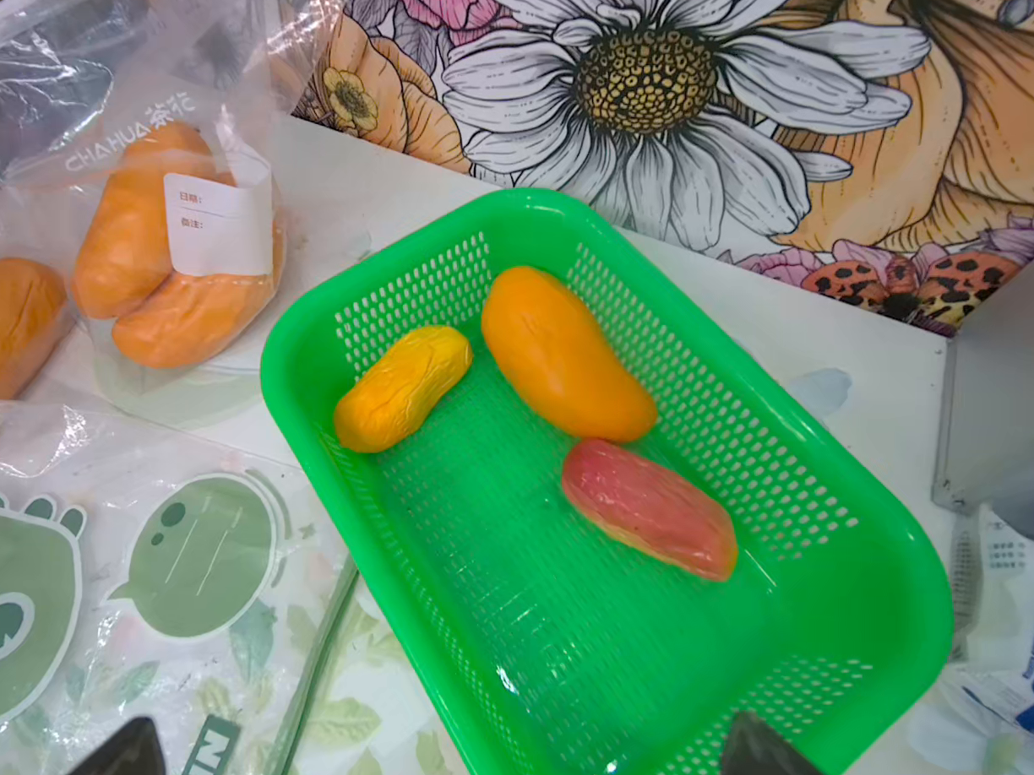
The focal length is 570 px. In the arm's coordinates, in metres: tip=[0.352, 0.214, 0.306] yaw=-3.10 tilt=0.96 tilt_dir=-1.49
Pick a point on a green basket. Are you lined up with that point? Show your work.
Green basket: pixel (407, 272)
Where the gripper would land, going straight down: (462, 744)
Gap right in the picture ≈ -0.038 m
Gap up in the picture ≈ 0.280 m
Picture right, in the arm's axes = (cos(yaw), sin(yaw)) = (cos(-3.10), sin(-3.10)) = (-0.999, -0.042)
Picture up, in the arm's axes = (-sin(yaw), cos(yaw)) = (0.042, -0.999)
Move = gap right · picture right + gap up · picture up = -0.038 · (-0.999, -0.042) + 0.280 · (0.042, -0.999) = (0.050, -0.278) m
New position = tip + move = (0.352, 0.214) + (0.050, -0.278) = (0.402, -0.064) m
Length of the move = √(0.050² + (-0.278)²) = 0.282 m
Lined up (within 0.02 m)? 0.282 ≥ 0.02, so no
